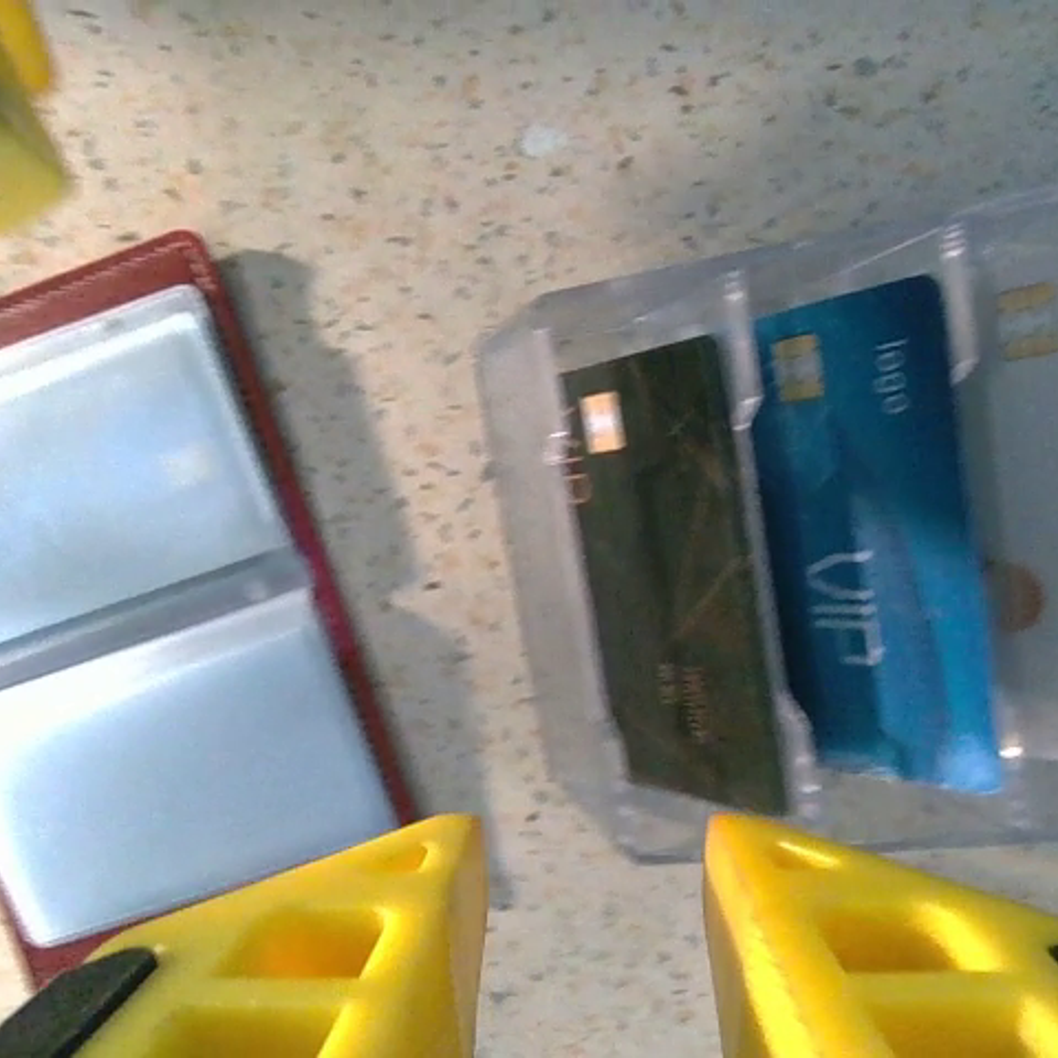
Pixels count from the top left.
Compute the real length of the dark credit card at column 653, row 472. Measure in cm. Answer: It measures roughly 8.5 cm.
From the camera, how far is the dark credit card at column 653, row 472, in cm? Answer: That's 15.8 cm.
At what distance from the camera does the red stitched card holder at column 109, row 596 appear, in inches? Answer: Somewhere near 7.6 in.
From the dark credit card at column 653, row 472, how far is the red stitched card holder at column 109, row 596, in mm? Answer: Looks like 127 mm.
